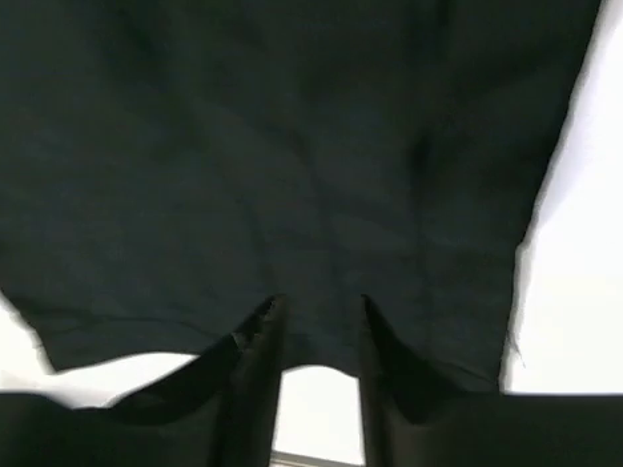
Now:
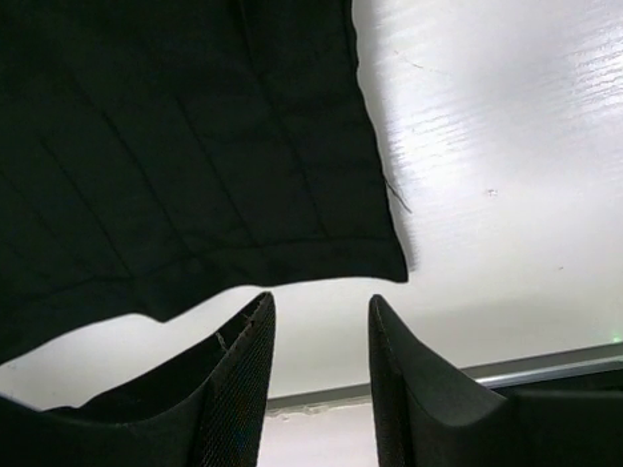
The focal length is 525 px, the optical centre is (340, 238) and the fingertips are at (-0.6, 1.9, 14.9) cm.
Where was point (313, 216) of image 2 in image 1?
[422, 339]
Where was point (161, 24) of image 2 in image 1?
[333, 151]
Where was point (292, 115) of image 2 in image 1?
[437, 258]
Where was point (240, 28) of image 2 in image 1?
[414, 178]
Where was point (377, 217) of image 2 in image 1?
[486, 360]
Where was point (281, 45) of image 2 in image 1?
[452, 205]
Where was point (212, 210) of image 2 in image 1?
[321, 307]
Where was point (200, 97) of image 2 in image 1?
[346, 216]
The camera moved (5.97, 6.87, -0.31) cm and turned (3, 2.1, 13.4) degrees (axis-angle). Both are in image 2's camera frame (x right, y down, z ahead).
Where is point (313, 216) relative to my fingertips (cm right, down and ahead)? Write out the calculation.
Match in image 1: (422, 339)
Lens distortion: small
Corrected for the turn = (422, 339) rotated by (-3, -2.1, -13.4) degrees = (428, 347)
Disparity in y = 347 - 216 = 131 px
Pixels from centre = 347 - 238 = 109 px
Depth = (focal length · move down - pixels from centre · move ahead) / disparity = (525 · 6.87 - 109 · (-0.31)) / 131 = (3606.75 - (-33.79)) / 131 = 3640.54 / 131 = 27.8 cm
Right of the camera = (x - centre x) · depth / focal length = (313 - 340) · 27.8 / 525 = -1.4 cm
Down from the camera = (y - centre y) · depth / focal length = (216 - 238) · 27.8 / 525 = -1.2 cm
From the fingertips = (right, down, depth) - fingertips = (-1.4, -1.2, 27.8) - (-0.6, 1.9, 14.9) = (-0.8, -3.1, 12.9) cm
Between the fingers? no
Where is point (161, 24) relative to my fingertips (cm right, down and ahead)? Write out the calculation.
Match in image 1: (333, 151)
Lens distortion: small
Corrected for the turn = (333, 151) rotated by (-3, -2.1, -13.4) degrees = (297, 185)
Disparity in y = 185 - 24 = 161 px
Pixels from centre = 185 - 238 = -53 px
Depth = (focal length · move down - pixels from centre · move ahead) / disparity = (525 · 6.87 - (-53) · (-0.31)) / 161 = (3606.75 - 16.43) / 161 = 3590.32 / 161 = 22.3 cm
Right of the camera = (x - centre x) · depth / focal length = (161 - 340) · 22.3 / 525 = -7.6 cm
Down from the camera = (y - centre y) · depth / focal length = (24 - 238) · 22.3 / 525 = -9.1 cm
From the fingertips = (right, down, depth) - fingertips = (-7.6, -9.1, 22.3) - (-0.6, 1.9, 14.9) = (-7.0, -11.0, 7.4) cm
Between the fingers? no
